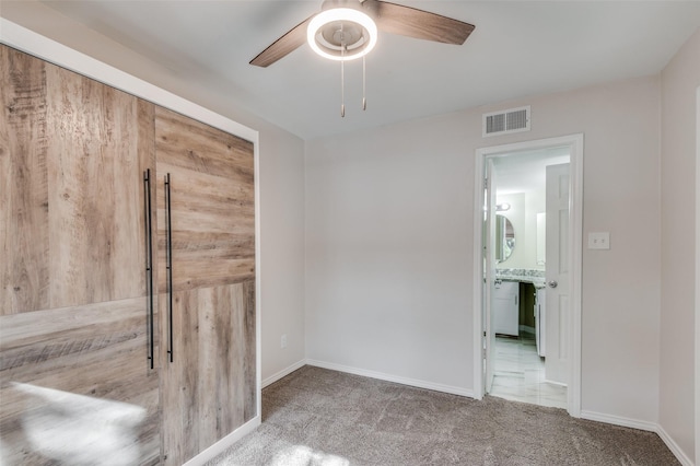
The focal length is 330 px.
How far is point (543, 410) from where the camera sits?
8.44ft

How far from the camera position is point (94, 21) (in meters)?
1.75

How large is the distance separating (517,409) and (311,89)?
298 cm

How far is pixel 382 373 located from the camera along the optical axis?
3.22 metres

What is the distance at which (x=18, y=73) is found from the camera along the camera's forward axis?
122cm

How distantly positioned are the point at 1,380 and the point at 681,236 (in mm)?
3360

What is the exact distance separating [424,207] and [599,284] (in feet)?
4.74

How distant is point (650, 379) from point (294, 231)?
3.11 meters

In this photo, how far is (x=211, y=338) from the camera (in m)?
2.01

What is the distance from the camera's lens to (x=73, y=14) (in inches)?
66.8

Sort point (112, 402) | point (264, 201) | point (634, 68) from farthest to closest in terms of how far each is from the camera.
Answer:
1. point (264, 201)
2. point (634, 68)
3. point (112, 402)

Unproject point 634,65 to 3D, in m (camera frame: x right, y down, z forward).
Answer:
(1.88, -1.11, 2.16)

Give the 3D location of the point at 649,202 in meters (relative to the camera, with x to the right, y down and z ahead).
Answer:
(2.08, -0.21, 2.28)

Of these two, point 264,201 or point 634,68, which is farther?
point 264,201

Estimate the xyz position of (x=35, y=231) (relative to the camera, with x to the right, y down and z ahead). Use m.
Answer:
(-1.22, -0.01, 1.28)

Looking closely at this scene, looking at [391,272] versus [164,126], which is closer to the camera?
[164,126]

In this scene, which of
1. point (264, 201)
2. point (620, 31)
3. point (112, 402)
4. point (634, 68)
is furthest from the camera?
point (264, 201)

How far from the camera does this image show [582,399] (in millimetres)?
2449

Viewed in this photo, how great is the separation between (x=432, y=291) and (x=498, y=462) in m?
1.33

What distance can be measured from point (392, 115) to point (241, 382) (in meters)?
2.50

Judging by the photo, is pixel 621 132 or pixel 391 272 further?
pixel 391 272

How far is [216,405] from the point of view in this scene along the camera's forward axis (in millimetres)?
2031

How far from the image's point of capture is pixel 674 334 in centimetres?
204
